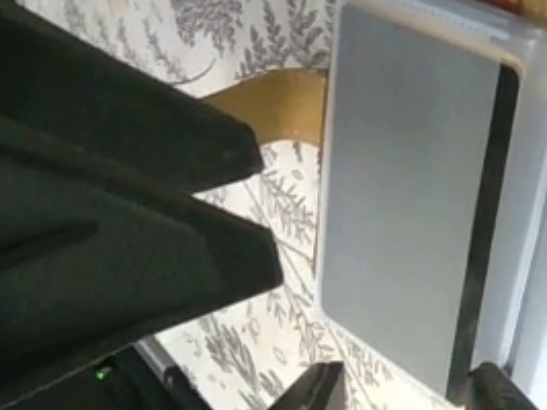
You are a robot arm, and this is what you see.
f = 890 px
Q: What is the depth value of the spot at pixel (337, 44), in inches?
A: about 8.5 in
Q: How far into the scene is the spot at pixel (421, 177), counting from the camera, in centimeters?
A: about 19.9 cm
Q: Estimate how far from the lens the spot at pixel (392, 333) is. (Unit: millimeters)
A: about 221 mm
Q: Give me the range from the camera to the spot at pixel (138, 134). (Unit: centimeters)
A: about 21.7 cm
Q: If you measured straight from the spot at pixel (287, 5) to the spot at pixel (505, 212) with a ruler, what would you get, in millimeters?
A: about 107 mm
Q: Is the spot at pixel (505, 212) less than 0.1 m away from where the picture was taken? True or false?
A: false
